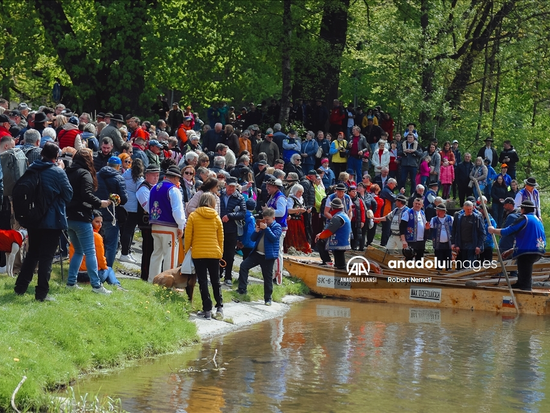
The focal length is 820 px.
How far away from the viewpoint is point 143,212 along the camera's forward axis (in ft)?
48.2

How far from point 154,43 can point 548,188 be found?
59.7 ft

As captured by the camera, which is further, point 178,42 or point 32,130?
point 178,42

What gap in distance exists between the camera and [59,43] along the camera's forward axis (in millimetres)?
27381

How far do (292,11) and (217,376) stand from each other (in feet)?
69.0

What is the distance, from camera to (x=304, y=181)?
2177cm

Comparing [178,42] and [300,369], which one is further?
[178,42]

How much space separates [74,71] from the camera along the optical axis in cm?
2744

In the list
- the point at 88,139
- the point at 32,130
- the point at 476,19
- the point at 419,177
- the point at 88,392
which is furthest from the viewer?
the point at 476,19

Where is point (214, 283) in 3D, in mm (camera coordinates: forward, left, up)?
(13063, 961, -1227)

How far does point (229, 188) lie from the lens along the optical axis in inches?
606

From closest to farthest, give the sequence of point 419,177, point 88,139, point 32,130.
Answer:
point 32,130 < point 88,139 < point 419,177

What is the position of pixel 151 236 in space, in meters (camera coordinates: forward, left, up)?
(14.72, 2.22, -0.54)

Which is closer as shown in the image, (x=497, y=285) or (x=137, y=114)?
(x=497, y=285)

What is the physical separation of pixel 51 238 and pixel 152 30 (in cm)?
1820

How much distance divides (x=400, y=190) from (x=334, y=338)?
13.1m

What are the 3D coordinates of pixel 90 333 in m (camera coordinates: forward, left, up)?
(10.68, 2.40, -1.65)

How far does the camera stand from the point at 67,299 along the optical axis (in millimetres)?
11398

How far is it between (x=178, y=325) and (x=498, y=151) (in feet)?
78.6

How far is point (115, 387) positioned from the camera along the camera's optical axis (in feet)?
31.4

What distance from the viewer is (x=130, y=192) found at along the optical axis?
15.0 meters

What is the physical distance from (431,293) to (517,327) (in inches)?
111

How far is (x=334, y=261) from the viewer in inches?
811
